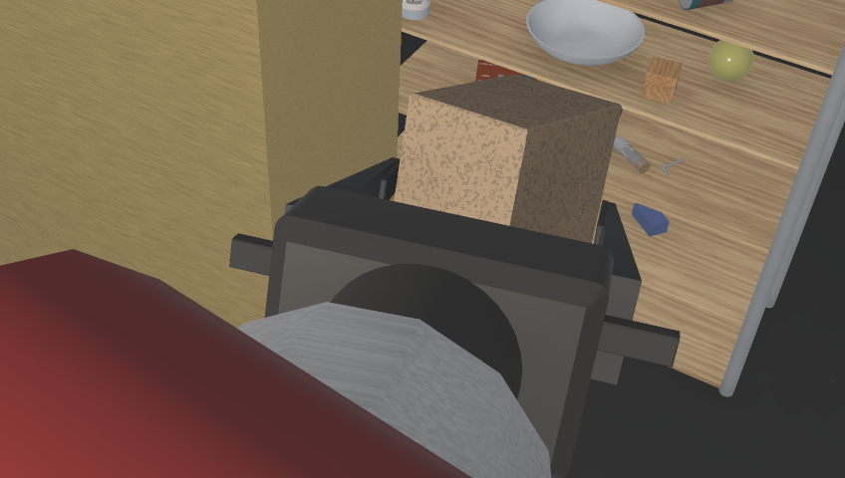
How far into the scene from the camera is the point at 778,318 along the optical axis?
169.8cm

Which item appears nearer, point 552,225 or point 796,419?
point 552,225

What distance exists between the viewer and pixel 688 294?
5.008ft

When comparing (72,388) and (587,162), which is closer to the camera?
(72,388)

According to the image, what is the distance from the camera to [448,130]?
0.38m

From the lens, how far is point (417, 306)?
23.2 cm

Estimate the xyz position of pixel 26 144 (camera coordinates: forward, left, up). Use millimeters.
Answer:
(1430, 518, 123)

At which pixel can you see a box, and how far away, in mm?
(509, 154), 364 mm

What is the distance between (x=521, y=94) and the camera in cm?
40.7

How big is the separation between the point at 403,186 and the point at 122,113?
96.8 cm

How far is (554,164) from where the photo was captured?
0.38 meters

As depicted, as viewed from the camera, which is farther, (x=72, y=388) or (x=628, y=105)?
(x=628, y=105)

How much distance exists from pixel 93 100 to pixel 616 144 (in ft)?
2.29

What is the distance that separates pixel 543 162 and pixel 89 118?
1.05m

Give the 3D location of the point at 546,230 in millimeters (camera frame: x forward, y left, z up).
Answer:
(397, -45, 3)

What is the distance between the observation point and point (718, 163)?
152.3 centimetres

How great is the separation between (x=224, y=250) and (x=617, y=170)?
545 millimetres

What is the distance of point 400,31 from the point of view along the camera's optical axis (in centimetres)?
139.8
